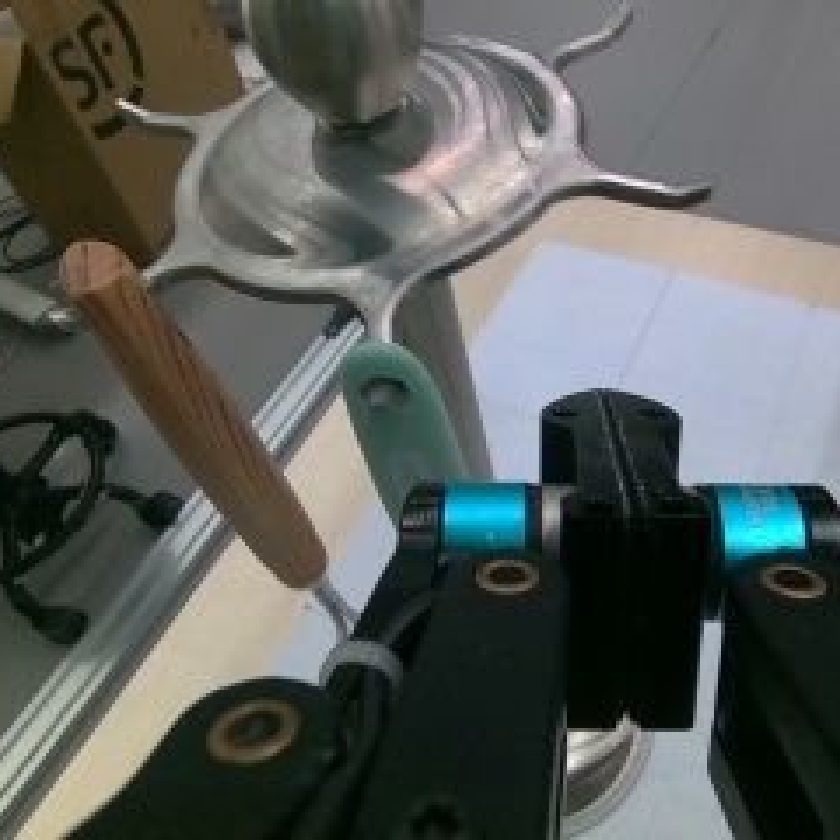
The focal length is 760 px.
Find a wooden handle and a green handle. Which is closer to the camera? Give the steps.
Wooden handle: at (187, 400), depth ≈ 15.1 cm
Green handle: at (390, 393), depth ≈ 12.6 cm
Depths: 12.6 < 15.1
Closer to the camera: green handle
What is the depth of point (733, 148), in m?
1.792
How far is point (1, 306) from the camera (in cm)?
155.4
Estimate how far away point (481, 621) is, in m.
0.066
